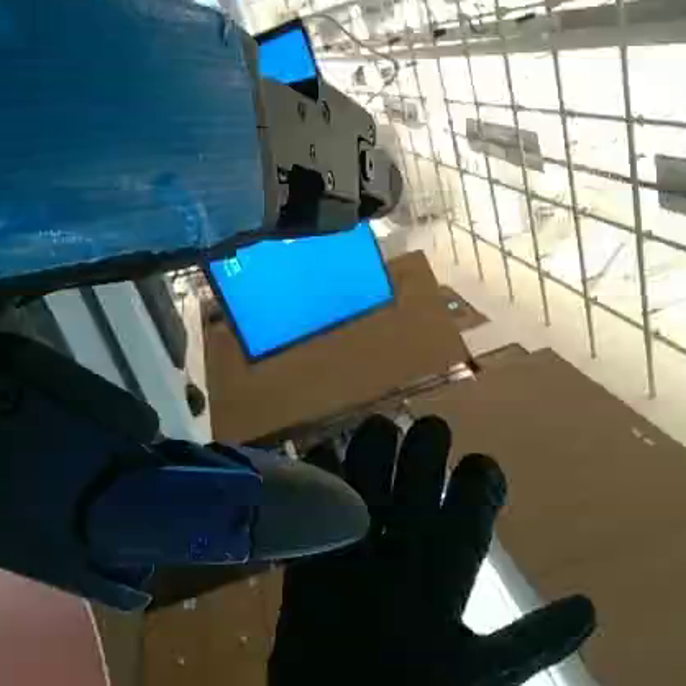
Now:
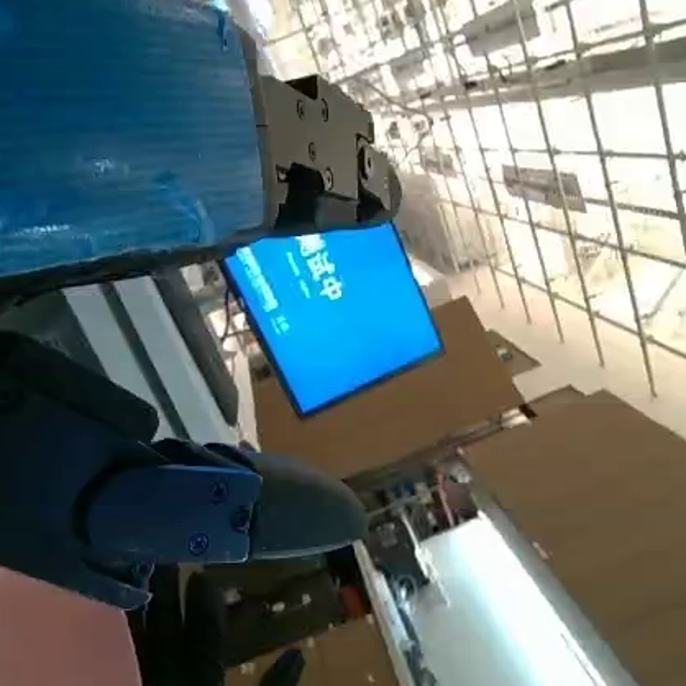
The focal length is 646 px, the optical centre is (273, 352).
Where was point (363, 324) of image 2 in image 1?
[317, 271]
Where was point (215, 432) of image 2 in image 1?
[162, 375]
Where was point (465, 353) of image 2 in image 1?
[417, 307]
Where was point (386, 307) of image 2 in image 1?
[341, 255]
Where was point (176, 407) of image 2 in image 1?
[122, 348]
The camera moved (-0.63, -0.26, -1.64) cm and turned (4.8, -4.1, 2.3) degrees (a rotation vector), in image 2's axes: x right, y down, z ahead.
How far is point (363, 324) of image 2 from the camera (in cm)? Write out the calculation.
Same point in image 1: (317, 271)
Lens distortion: small
Corrected for the turn = (317, 271) rotated by (-4.8, 4.1, -2.3) degrees = (361, 323)
Shift in x = 361 - 363 = -2 px, too small to triangulate
Estimated depth ≈ 131.6 cm
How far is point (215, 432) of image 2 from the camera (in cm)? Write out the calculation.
Same point in image 1: (162, 375)
Lens distortion: small
Corrected for the turn = (162, 375) rotated by (-4.8, 4.1, -2.3) degrees = (211, 433)
Shift in x = 211 - 215 = -4 px, too small to triangulate
Estimated depth ≈ 115.0 cm
